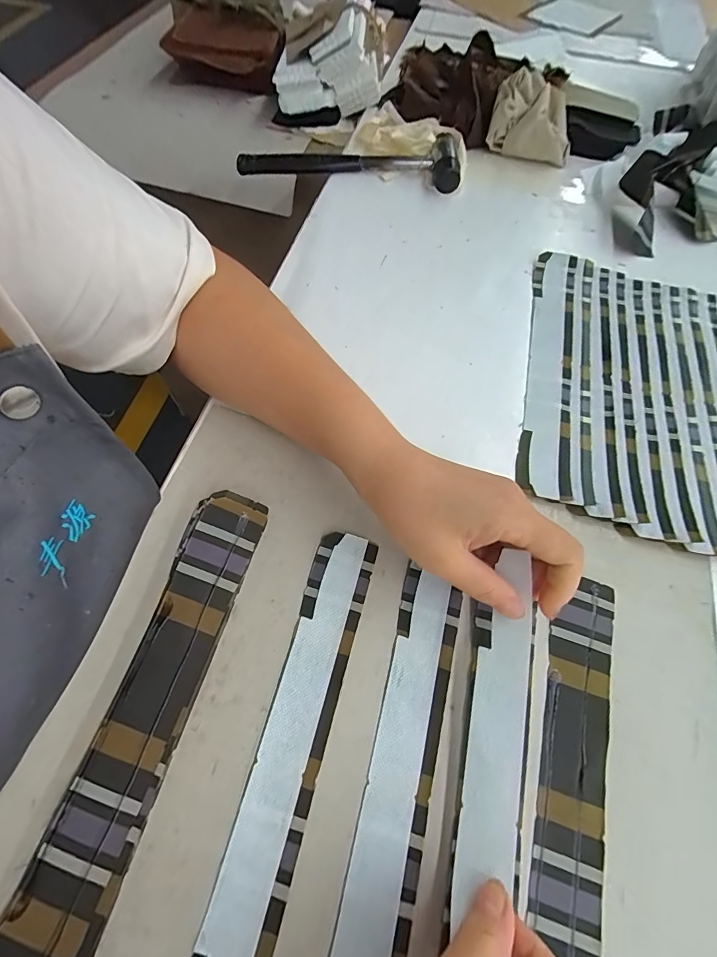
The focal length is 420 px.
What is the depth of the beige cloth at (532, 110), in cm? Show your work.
Edges: (525, 66), (525, 160)
Real size across the line of sight ≈ 10.6 cm
Apparent size = 160 - 66 = 94 px
Depth = focal length × real size / apparent size = 420 × 10.6 / 94 = 47.4 cm
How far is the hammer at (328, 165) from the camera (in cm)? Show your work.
Edges: (238, 172), (458, 149)
Real size across the line of sight ≈ 24.6 cm
Apparent size = √((458 - 238)² + (172 - 149)²) = 221 px
Depth = focal length × real size / apparent size = 420 × 24.6 / 221 = 46.8 cm
